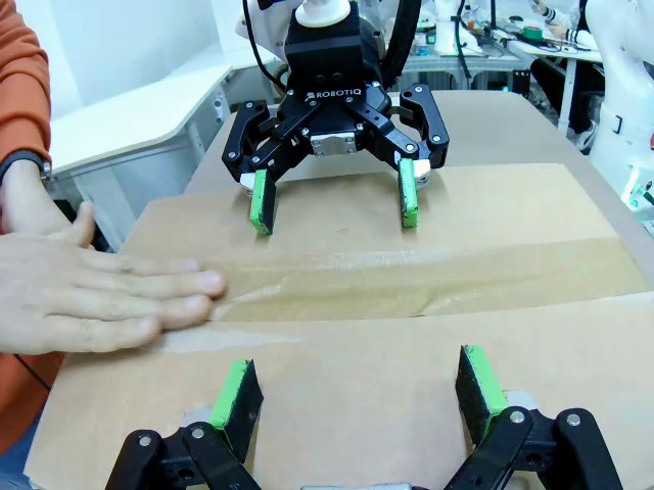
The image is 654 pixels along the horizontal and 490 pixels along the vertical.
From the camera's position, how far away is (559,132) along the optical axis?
506 mm

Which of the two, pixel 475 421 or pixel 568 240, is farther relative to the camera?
pixel 568 240

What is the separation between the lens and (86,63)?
119.1 cm

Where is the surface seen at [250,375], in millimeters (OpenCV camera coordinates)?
(-28, 47, 132)

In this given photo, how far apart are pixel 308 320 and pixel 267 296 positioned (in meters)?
0.029

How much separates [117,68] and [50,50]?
375 mm

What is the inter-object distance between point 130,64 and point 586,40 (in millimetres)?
2325

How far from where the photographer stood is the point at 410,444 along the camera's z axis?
0.120 meters

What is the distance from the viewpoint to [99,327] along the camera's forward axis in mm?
159

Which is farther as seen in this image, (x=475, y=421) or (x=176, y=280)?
(x=176, y=280)

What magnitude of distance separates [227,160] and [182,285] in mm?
91

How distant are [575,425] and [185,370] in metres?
0.158

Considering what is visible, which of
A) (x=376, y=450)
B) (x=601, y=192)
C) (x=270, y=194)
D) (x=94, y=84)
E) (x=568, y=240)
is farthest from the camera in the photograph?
(x=94, y=84)

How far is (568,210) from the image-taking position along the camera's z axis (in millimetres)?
206

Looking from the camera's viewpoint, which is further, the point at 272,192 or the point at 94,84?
the point at 94,84

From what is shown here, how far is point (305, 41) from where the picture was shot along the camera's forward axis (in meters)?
0.210

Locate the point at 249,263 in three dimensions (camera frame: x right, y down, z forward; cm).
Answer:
(-4.6, 0.8, 21.8)

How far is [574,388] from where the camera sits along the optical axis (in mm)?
122

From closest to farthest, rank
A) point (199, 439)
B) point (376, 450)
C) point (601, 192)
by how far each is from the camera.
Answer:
point (199, 439) < point (376, 450) < point (601, 192)

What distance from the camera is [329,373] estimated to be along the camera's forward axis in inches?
6.12

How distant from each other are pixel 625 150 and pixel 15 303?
31.31 inches

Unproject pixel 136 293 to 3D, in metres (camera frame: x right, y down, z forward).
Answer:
(-0.103, 0.023, 0.182)

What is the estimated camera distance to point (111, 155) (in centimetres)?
71.4
